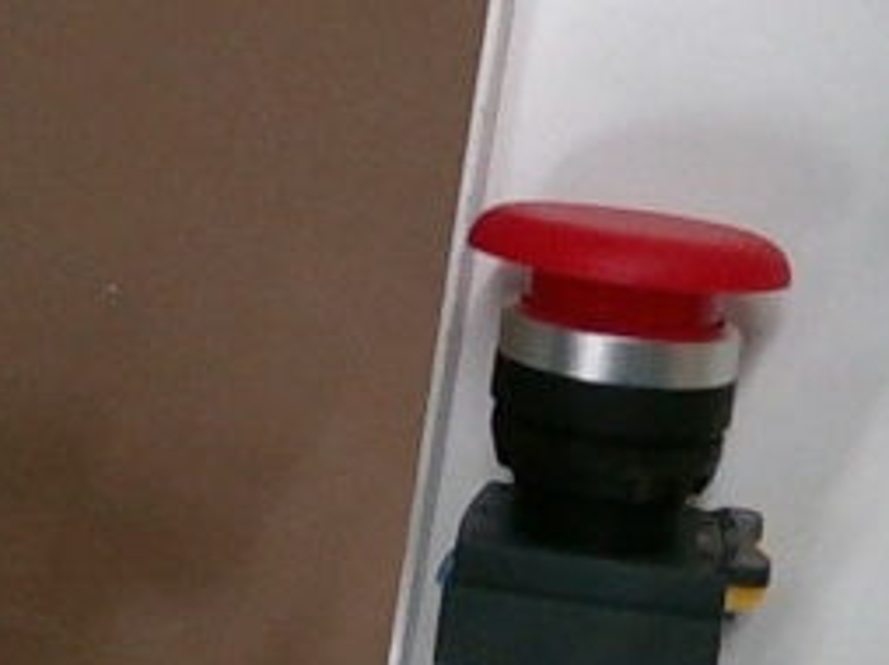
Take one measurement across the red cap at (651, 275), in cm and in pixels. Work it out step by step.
True span: about 3.8 cm
Endpoints: (499, 256), (766, 290)
Apparent span = sqrt((766 - 499)^2 + (290 - 256)^2) = 269 px
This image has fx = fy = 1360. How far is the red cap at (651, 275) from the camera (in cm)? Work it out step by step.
Distance = focal length * true span / apparent span = 1360 * 3.8 / 269 = 19.2 cm
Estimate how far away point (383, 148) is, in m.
0.338
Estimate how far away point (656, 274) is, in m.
0.179
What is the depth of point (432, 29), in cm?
33.5
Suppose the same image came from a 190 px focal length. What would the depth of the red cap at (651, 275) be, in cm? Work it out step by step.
Distance = focal length * true span / apparent span = 190 * 3.8 / 269 = 2.7 cm
